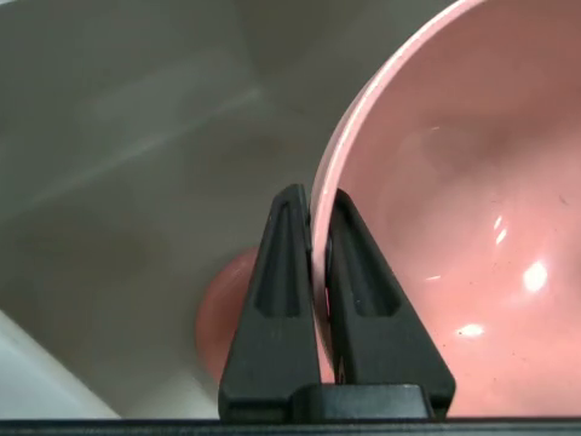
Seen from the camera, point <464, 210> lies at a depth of 16.3 cm.
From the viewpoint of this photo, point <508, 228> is 16.6 cm away.
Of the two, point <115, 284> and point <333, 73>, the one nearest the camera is point <115, 284>.
